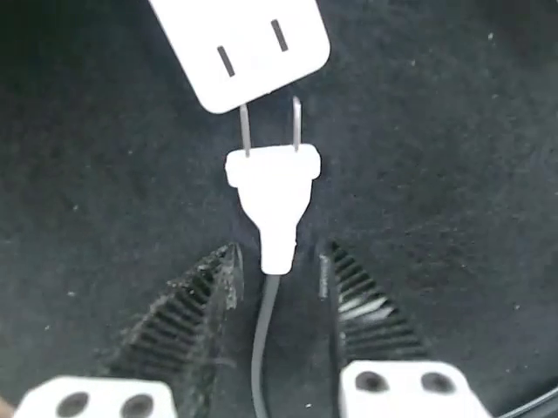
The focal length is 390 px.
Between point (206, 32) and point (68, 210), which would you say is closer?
point (206, 32)

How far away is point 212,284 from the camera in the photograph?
107 millimetres

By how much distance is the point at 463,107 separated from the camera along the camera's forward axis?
10.8cm

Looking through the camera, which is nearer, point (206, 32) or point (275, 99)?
point (206, 32)

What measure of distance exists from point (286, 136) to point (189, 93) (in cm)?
2.8

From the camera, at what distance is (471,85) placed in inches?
4.14

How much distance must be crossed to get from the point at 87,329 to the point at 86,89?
78mm

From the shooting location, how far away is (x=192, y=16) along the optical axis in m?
0.08

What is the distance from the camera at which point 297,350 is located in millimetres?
140

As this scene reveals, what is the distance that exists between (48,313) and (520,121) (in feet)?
0.50

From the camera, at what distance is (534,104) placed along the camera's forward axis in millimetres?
108

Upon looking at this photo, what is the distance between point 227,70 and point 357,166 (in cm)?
4.7

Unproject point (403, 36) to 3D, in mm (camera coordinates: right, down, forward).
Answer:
(32, -42, 99)

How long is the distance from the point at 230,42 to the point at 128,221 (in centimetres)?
6.1

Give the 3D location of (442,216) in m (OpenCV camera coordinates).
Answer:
(0.051, 0.004, 0.121)

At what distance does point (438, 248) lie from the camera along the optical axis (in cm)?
12.6

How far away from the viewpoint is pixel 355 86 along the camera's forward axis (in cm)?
10.3

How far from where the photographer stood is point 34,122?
0.10 m

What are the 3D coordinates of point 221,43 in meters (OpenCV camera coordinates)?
(-0.011, -0.033, 0.083)

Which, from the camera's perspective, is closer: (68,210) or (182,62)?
(182,62)

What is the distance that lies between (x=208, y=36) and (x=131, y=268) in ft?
0.24
